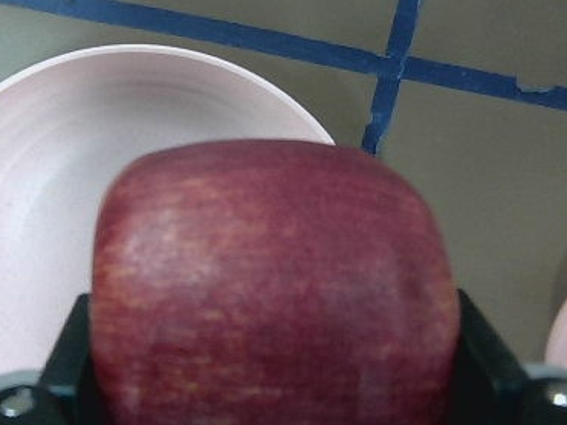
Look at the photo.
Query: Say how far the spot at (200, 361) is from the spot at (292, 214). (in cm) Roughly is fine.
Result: 3 centimetres.
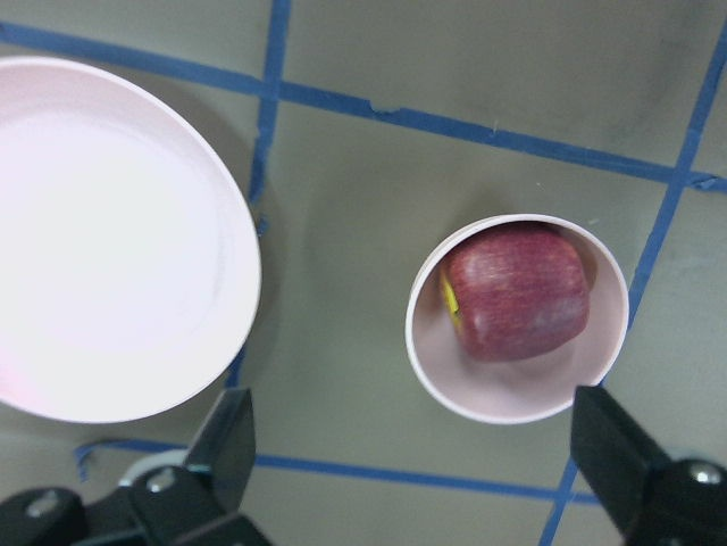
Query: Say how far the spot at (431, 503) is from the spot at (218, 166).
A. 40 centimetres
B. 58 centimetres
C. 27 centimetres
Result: C
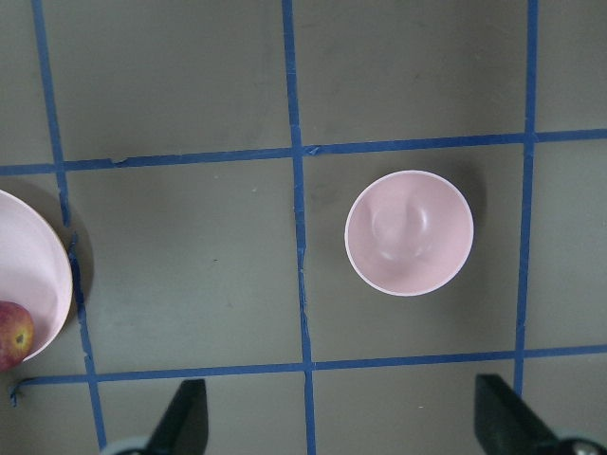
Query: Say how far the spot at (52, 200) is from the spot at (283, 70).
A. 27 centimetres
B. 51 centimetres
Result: A
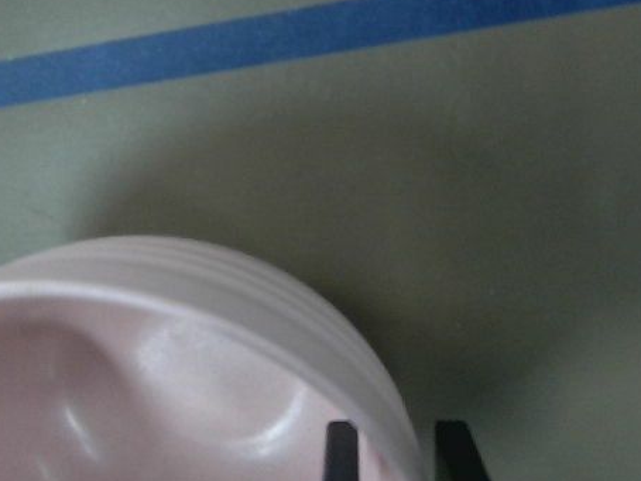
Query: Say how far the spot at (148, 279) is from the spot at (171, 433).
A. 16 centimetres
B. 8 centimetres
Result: B
